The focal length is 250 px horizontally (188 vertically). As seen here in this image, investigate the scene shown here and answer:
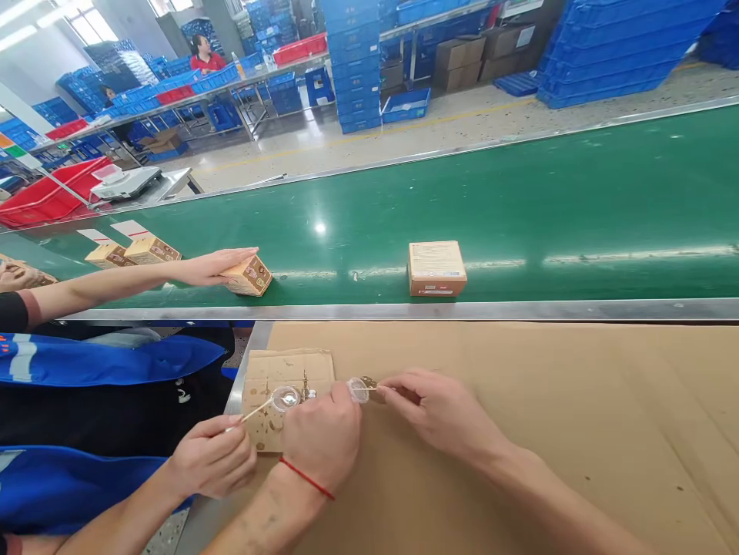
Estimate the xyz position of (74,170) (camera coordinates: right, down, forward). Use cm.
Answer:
(-169.8, -84.9, 104.7)

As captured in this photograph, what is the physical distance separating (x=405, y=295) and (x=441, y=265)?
3.72 inches

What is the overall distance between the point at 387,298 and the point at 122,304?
25.83 inches

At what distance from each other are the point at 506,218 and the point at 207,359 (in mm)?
823

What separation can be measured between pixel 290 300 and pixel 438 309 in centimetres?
26.4

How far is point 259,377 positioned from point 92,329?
2.464ft

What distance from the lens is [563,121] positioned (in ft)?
7.152

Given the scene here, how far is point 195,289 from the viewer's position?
1.674ft

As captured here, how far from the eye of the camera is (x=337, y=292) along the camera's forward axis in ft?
1.569

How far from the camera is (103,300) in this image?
35.0 centimetres

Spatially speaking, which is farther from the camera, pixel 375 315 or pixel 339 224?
pixel 339 224

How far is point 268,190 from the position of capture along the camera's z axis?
0.747 metres

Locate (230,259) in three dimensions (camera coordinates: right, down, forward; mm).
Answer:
(-247, -44, 397)

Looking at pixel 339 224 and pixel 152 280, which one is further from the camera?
pixel 339 224

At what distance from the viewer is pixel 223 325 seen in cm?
63.8

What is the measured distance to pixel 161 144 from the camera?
2.990 metres

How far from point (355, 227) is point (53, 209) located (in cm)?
158.1

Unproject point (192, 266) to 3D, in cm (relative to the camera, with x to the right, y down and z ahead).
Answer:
(-31.1, -2.7, 37.3)

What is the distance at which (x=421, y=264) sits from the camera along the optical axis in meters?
0.428

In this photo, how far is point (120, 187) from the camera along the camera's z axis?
33.93 inches
